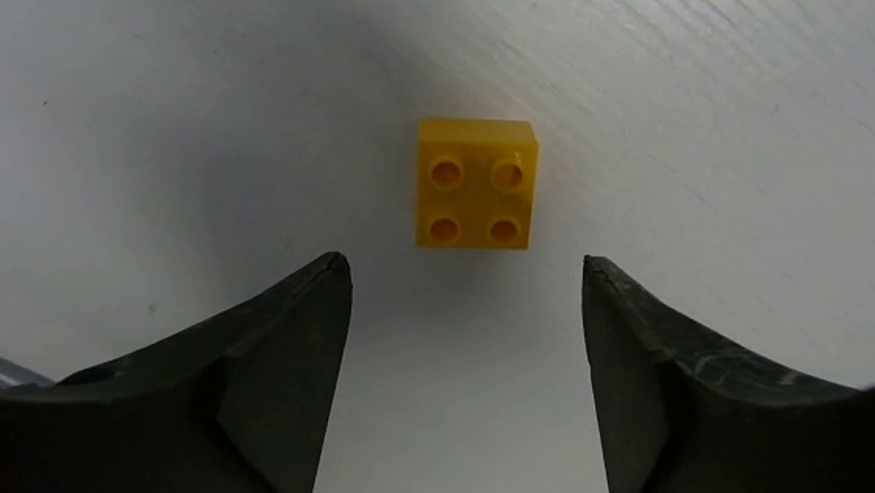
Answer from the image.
if the hand moves 1 centimeter straight ahead, does it still fall short of the yellow brick
yes
Give me the side offset to the yellow brick, measured from the fingertips. Reply in plain English.
That's 0.3 centimeters to the right.
